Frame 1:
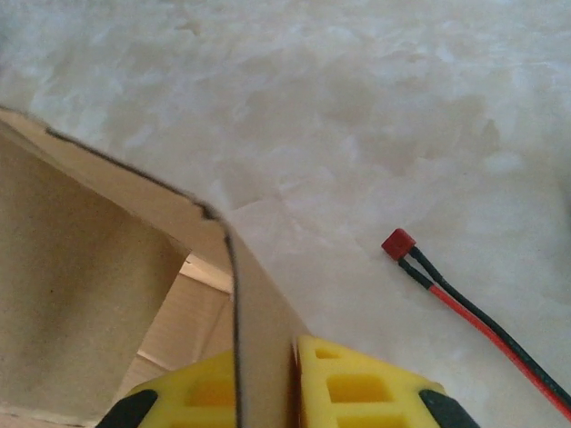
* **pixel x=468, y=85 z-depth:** 20.5 cm
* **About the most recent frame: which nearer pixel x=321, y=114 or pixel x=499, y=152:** pixel x=499, y=152
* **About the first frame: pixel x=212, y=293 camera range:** 20.2 cm
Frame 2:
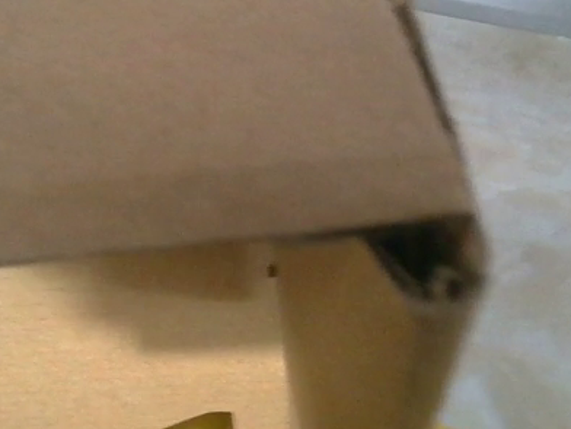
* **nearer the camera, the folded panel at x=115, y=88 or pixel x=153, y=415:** the folded panel at x=115, y=88
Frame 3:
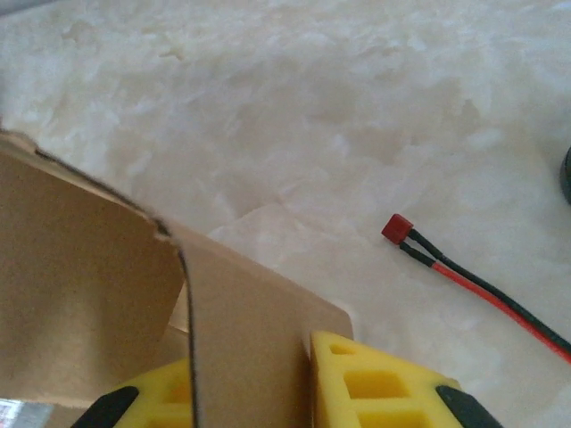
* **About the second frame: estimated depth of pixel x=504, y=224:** 23.7 cm
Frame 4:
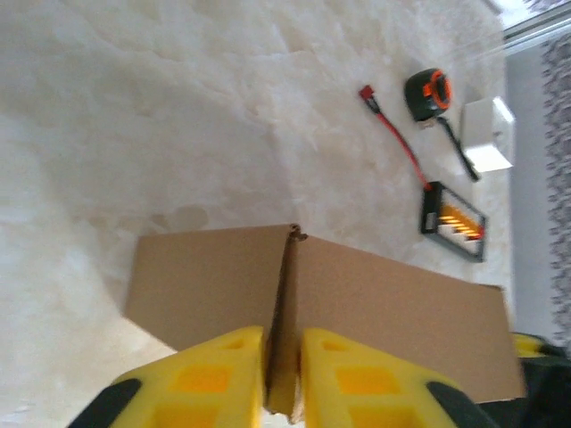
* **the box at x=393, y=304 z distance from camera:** 13.1 cm
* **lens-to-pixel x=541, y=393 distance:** 17.8 cm
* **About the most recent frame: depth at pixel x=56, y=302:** 19.0 cm
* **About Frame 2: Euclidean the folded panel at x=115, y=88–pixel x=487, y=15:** 38.8 cm
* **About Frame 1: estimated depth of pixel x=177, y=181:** 24.1 cm
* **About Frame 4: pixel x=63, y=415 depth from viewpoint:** 18.9 cm
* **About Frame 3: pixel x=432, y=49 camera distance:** 21.8 cm
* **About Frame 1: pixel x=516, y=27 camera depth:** 21.0 cm
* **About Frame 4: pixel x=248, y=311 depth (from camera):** 11.3 cm
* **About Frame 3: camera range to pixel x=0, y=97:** 38.3 cm
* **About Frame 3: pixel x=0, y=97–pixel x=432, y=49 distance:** 44.0 cm
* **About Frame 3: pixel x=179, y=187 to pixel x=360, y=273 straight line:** 14.4 cm
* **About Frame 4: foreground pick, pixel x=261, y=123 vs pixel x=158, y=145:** pixel x=158, y=145
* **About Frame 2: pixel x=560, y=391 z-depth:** 18.3 cm
